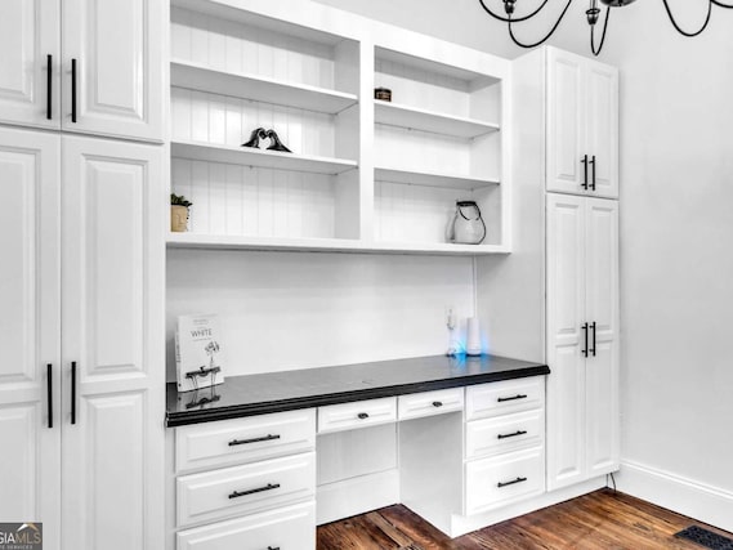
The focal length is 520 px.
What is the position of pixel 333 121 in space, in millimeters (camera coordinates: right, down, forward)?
(-177, -812, 2774)

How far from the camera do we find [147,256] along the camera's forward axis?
73.7 inches

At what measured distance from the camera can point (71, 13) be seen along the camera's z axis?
175cm

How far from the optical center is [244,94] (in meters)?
2.48

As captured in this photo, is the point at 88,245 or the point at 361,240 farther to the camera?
the point at 361,240

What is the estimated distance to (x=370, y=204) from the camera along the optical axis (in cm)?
254

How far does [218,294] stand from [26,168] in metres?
0.99

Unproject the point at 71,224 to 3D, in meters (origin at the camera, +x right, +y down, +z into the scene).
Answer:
(-0.98, -0.17, 1.75)

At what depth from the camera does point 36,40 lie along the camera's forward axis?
1.71 meters

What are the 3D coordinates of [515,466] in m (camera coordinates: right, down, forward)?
(0.78, 1.00, 2.72)

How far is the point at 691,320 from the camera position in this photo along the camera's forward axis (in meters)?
2.81

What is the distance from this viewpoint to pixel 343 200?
105 inches

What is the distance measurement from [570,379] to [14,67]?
2856 mm

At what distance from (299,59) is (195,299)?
1.31 meters

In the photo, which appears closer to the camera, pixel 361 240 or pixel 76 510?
pixel 76 510

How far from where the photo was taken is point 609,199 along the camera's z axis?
122 inches

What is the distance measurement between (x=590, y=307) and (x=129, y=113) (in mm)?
2529

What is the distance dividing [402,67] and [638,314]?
199cm

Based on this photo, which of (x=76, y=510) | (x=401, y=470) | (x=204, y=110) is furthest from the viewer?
(x=401, y=470)

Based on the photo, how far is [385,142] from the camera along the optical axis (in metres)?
2.97

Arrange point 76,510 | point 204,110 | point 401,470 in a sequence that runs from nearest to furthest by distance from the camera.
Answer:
point 76,510 < point 204,110 < point 401,470

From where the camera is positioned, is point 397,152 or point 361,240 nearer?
point 361,240

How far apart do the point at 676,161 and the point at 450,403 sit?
6.05ft
